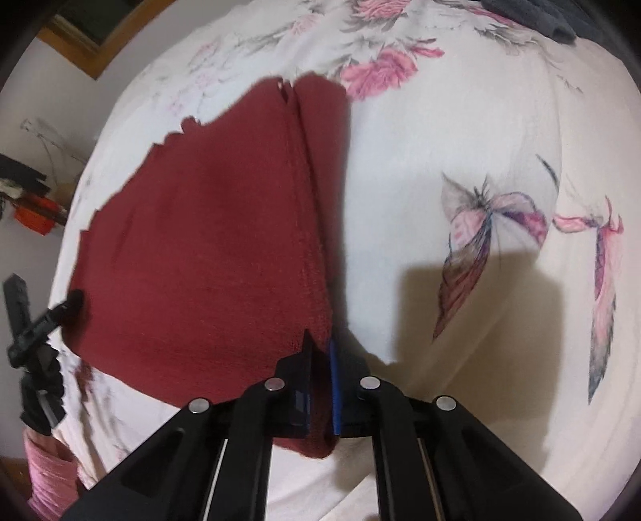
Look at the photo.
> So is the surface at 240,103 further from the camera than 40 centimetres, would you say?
nope
